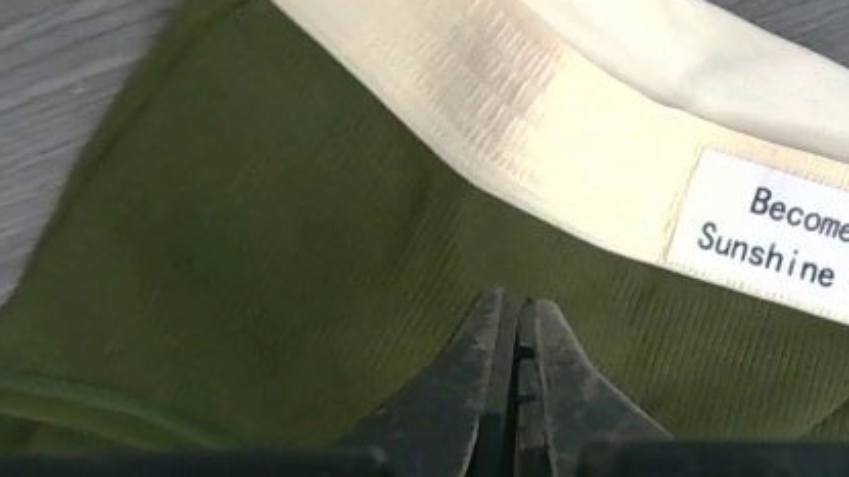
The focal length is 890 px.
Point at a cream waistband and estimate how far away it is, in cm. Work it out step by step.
Location: (590, 91)
Endpoints: (653, 262), (772, 38)
Size in the image = sqrt((772 - 653)^2 + (262 - 38)^2) = 254 px
Real size: about 5.8 cm
Distance from the camera = focal length * real size / size in the image = 890 * 5.8 / 254 = 20.3 cm
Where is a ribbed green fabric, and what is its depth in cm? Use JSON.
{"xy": [271, 252], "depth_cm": 18.8}
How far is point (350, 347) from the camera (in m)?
0.194
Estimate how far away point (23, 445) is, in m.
0.187
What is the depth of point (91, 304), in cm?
18.3
